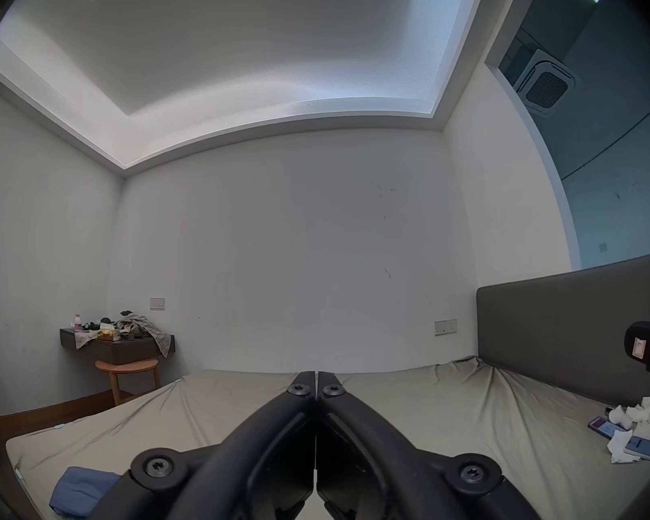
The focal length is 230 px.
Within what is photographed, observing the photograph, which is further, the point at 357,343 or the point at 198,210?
the point at 198,210

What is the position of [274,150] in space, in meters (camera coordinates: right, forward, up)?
(-0.404, 1.729, 0.900)

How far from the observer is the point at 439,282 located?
4.816 ft

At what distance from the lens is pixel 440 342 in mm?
1390

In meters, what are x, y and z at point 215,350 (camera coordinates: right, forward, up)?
(-0.792, 1.456, -0.648)

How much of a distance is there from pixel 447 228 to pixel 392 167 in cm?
61.6

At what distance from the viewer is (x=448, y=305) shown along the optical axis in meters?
1.435

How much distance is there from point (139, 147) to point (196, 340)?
2.225 metres

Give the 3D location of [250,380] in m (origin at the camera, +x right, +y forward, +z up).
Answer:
(-0.463, 1.257, -0.748)

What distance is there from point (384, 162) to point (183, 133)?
1920 mm

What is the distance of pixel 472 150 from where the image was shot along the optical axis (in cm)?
132.6

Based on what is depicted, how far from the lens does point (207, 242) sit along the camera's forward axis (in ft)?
5.267

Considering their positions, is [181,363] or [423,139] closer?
[181,363]

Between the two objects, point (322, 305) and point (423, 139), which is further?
point (423, 139)

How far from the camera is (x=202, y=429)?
0.619m

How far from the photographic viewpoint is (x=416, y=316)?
56.53 inches

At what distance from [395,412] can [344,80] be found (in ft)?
7.524

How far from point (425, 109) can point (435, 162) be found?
569mm

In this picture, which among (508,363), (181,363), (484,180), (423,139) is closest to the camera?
(508,363)

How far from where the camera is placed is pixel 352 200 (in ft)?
5.276

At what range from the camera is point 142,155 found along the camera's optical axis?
1.798m

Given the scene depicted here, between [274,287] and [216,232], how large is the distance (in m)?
0.631

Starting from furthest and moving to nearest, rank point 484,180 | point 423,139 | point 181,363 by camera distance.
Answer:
point 423,139, point 181,363, point 484,180
